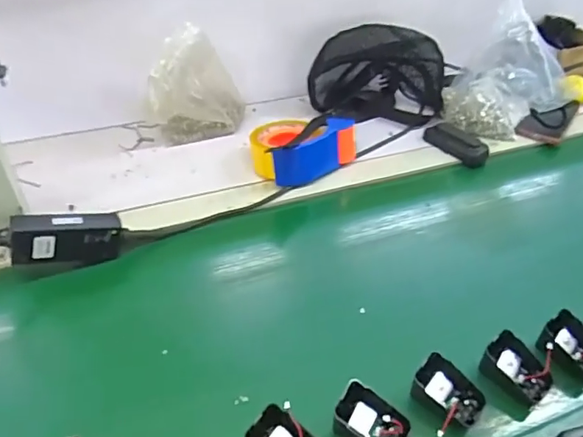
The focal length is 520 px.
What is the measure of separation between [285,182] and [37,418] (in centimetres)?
42.3

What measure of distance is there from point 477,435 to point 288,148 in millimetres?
427

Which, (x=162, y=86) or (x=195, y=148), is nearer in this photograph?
(x=162, y=86)

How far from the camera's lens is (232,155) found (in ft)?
2.71

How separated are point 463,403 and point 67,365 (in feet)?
1.53

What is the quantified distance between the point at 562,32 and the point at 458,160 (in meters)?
0.49

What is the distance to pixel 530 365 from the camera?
1.691 ft

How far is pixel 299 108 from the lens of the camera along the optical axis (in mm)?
950

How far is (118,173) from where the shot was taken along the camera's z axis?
786 mm

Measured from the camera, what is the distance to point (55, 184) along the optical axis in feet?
2.53

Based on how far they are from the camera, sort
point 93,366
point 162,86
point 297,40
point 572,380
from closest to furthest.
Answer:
point 572,380, point 93,366, point 162,86, point 297,40

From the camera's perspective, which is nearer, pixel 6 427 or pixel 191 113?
pixel 6 427

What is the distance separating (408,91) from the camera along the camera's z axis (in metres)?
0.97

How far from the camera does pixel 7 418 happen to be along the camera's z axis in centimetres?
60.9

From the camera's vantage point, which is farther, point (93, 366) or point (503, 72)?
point (503, 72)

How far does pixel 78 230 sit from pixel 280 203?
26.8 cm

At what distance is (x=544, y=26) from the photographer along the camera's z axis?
3.529ft

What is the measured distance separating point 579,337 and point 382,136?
46.0 cm

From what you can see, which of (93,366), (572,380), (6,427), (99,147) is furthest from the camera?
(99,147)

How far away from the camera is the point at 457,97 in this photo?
0.90 m

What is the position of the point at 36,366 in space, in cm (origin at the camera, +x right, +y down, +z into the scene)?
(-30.1, 17.5, 63.5)

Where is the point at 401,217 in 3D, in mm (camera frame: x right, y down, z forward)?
(156, -2, 726)

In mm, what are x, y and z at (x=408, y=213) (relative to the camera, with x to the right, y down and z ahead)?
(167, -7, 728)
